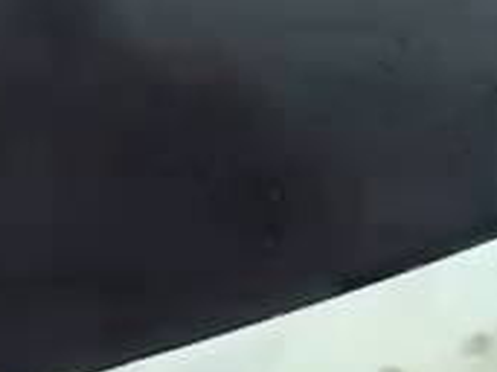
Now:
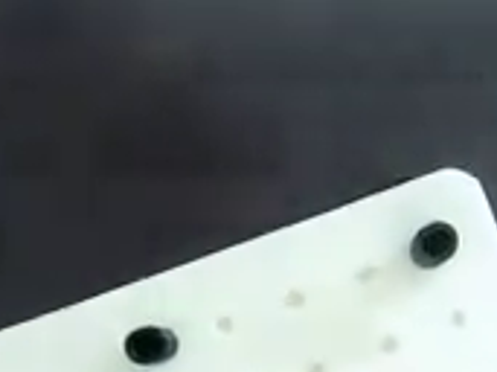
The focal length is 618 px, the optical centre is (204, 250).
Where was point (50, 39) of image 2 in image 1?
[73, 39]
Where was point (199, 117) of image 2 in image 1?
[262, 138]
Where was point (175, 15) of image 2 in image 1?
[230, 12]
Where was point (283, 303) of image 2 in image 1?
out of view
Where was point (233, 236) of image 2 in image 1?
[309, 293]
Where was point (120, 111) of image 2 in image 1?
[161, 129]
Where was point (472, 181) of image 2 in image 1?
out of view
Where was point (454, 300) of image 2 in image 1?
out of view
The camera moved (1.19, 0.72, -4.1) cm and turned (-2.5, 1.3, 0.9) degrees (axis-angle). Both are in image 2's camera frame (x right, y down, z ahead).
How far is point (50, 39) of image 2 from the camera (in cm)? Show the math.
In image 1: (73, 39)
Lens distortion: too large to triangulate
Depth ≈ 20.8 cm
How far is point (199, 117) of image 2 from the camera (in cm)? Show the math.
In image 1: (262, 138)
Lens distortion: small
Without the rotation = (262, 138) rotated by (2.5, -1.3, -0.9) degrees = (246, 109)
Disparity in x = 246 - 199 = 47 px
Pixels from centre = 246 - 204 = 42 px
Depth = (focal length * move right - pixels from centre * move ahead) / disparity = (618 * 1.19 - 42 * (-4.1)) / 47 = (735.42 - (-172.2)) / 47 = 907.62 / 47 = 19.3 cm
